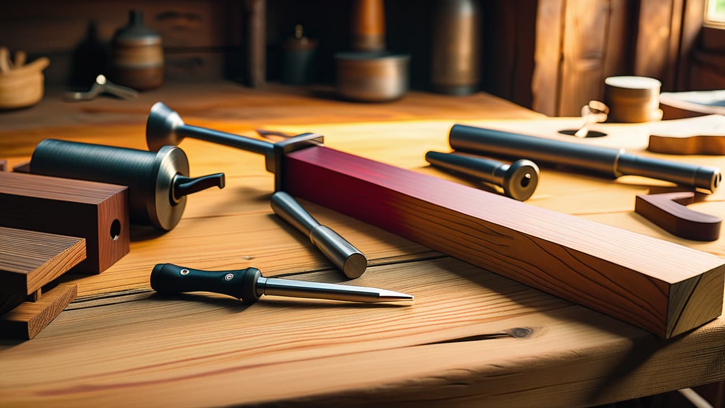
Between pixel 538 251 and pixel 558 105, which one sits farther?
pixel 558 105

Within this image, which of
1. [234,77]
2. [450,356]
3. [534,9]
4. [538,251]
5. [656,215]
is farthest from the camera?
[234,77]

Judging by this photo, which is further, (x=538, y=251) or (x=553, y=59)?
(x=553, y=59)

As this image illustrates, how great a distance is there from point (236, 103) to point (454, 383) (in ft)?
4.14

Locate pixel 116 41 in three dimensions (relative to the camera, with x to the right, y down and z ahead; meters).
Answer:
(-0.62, -0.41, 1.71)

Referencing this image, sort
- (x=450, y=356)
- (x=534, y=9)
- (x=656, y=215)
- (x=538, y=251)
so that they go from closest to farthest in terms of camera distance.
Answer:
(x=450, y=356) < (x=538, y=251) < (x=656, y=215) < (x=534, y=9)

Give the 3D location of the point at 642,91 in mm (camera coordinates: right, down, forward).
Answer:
(545, -219, 1325)

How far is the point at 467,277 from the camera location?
67cm

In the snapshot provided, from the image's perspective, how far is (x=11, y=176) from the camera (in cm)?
72

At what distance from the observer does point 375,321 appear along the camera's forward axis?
58cm

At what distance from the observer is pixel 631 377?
1.78ft

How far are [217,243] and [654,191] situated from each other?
1.91 ft

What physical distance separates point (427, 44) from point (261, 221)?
4.41 feet

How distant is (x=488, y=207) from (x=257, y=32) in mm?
1262

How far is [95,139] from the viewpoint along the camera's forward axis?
124 cm

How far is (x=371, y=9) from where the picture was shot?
178 cm

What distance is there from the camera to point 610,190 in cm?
94

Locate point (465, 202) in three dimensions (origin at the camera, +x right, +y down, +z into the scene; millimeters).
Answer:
(110, -2, 728)

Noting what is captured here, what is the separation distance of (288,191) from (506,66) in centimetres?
108

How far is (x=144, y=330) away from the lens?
0.56 meters

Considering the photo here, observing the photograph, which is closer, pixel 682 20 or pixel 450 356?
pixel 450 356

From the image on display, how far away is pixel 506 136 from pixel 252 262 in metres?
0.53

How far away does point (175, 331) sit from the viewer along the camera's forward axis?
1.84ft
